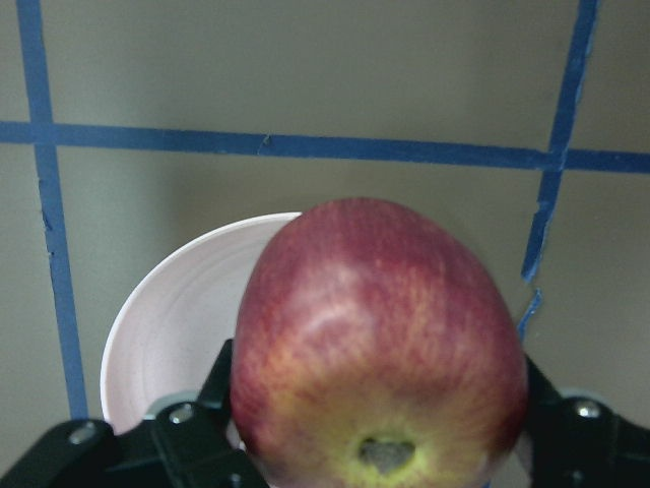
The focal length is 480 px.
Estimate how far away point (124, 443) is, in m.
0.103
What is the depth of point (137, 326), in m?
0.224
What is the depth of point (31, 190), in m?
0.222
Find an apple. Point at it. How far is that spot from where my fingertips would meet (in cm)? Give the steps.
Where the fingertips would meet: pixel (367, 357), depth: about 15.9 cm
Apple: pixel (378, 375), depth: about 9.0 cm
Forward = object depth - fingertip depth = 9.0 - 15.9 = -6.9 cm
Right of the fingertips: about -0.3 cm
Down from the fingertips: about -1.3 cm
Total distance = sqrt(forward^2 + right^2 + down^2) = sqrt((-6.9)^2 + (-0.3)^2 + (-1.3)^2) = 7.0 cm
